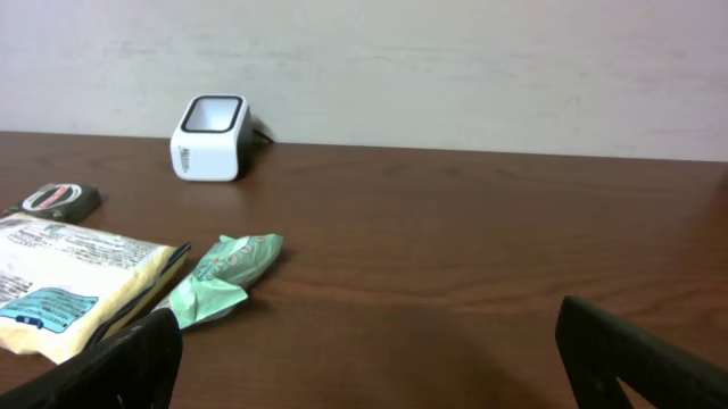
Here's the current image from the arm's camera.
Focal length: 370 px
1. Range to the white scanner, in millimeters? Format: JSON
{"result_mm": 468}
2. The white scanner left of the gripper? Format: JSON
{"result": true}
